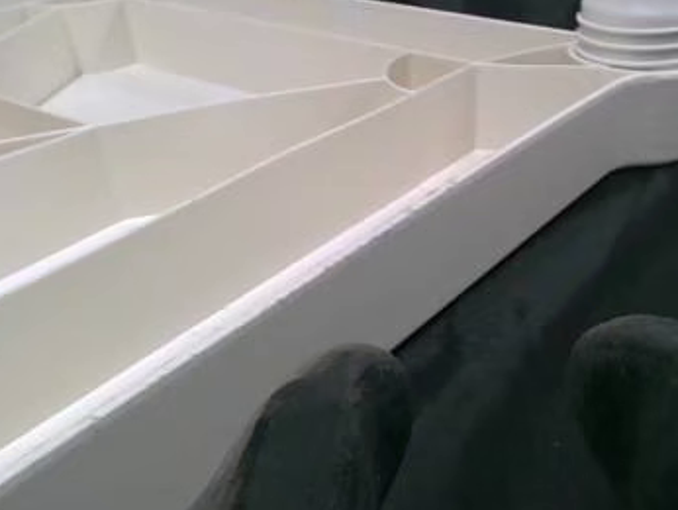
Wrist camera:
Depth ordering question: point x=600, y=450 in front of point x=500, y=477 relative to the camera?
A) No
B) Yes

B) Yes

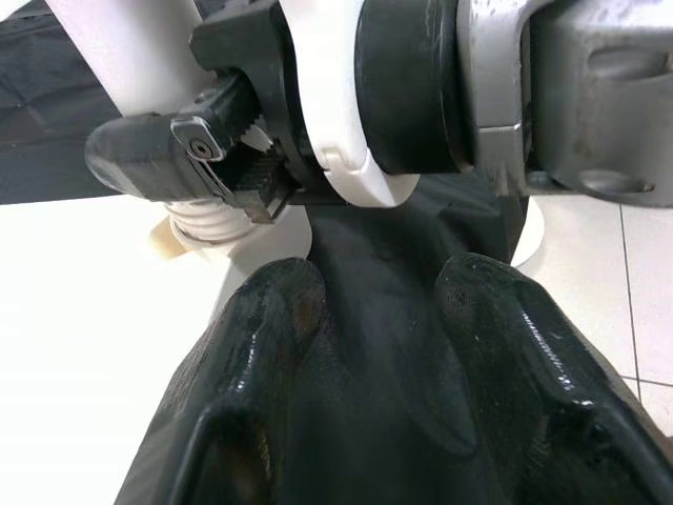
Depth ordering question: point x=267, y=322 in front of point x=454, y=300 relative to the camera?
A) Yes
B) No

A) Yes

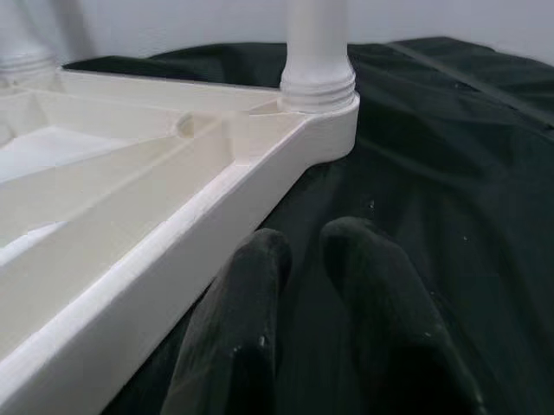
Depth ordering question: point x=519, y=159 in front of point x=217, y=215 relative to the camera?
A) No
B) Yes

A) No

